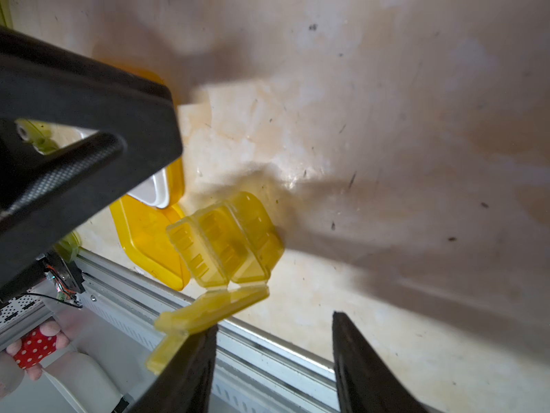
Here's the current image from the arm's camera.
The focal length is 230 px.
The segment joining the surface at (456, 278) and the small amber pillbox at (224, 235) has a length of 9.6 cm.
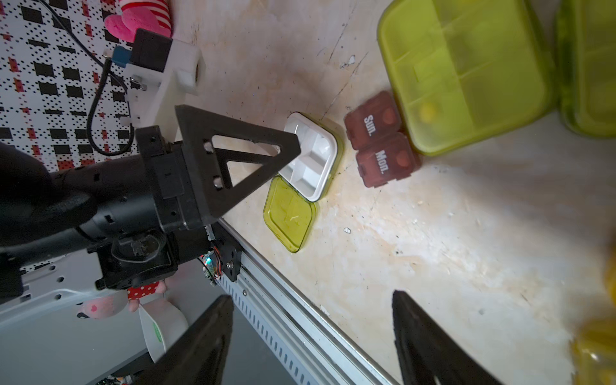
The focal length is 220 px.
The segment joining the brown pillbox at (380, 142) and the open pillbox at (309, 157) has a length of 8.4 cm.
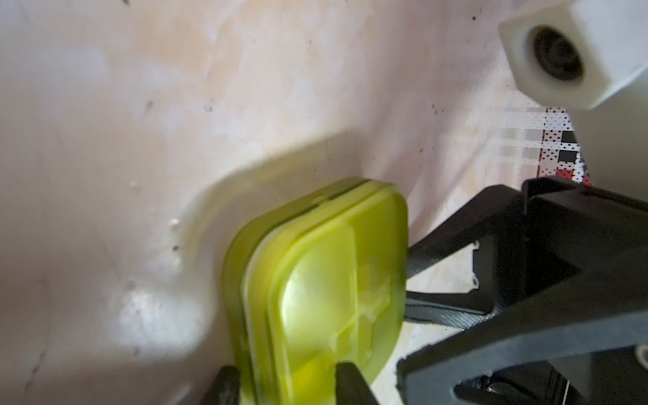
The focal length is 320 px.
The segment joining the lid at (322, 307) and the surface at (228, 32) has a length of 7.0 cm.
